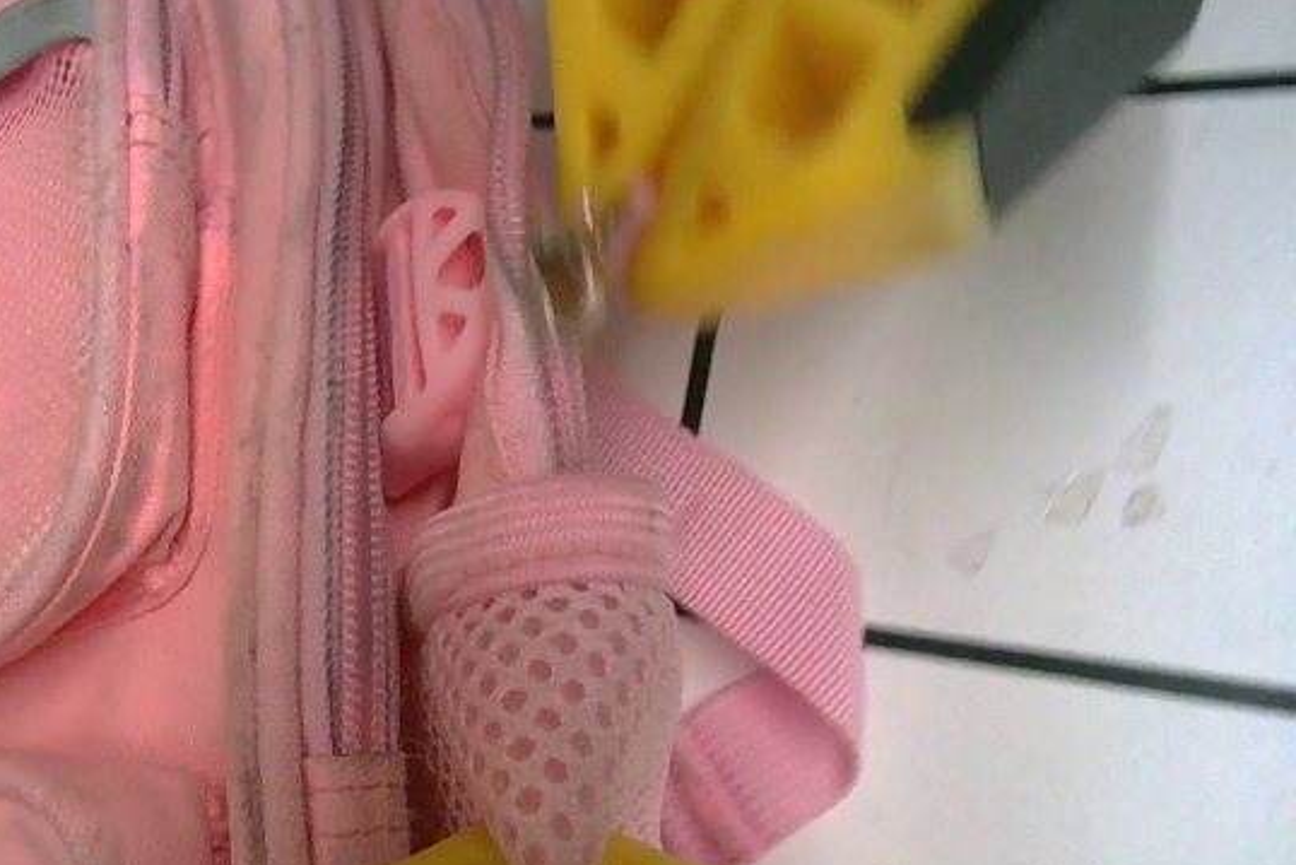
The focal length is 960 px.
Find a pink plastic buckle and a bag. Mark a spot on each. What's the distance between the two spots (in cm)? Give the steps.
Pink plastic buckle: pixel (432, 237), depth ≈ 10.9 cm
Bag: pixel (46, 605), depth ≈ 13.0 cm
Offset across the image ≈ 7.0 cm
Depth offset = 13.0 - 10.9 = 2.1 cm
Total distance = sqrt(offset across the image^2 + depth offset^2) = sqrt(7.0^2 + 2.1^2) = 7.3 cm
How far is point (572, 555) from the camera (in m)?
0.09
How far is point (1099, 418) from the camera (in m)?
0.15
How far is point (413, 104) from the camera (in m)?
0.12
